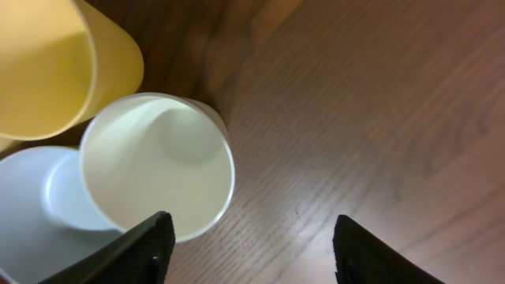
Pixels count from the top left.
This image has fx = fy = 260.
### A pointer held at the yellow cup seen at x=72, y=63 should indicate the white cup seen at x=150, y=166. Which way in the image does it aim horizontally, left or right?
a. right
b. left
a. right

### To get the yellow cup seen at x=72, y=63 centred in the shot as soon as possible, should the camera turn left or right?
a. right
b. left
b. left

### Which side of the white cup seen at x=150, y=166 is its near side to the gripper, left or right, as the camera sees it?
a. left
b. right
b. right

